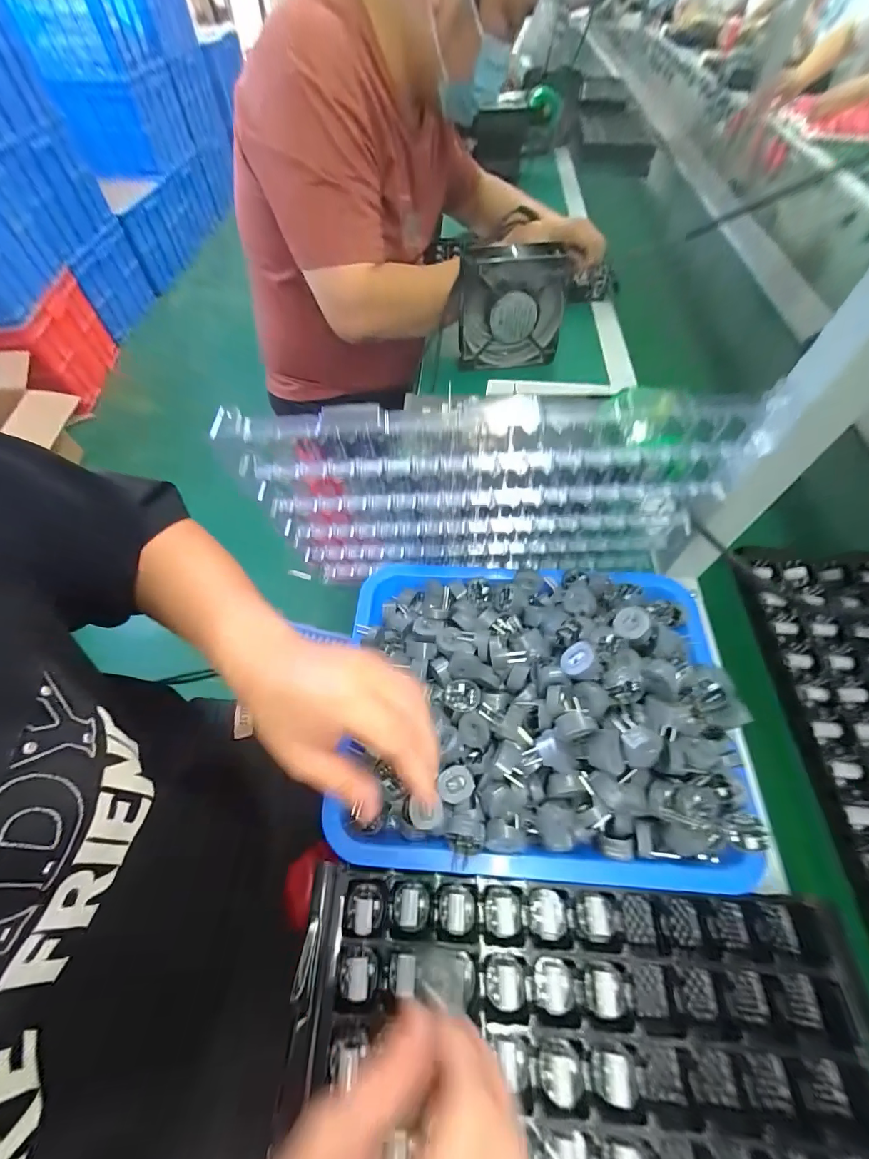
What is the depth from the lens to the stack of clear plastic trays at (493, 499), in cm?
35.5
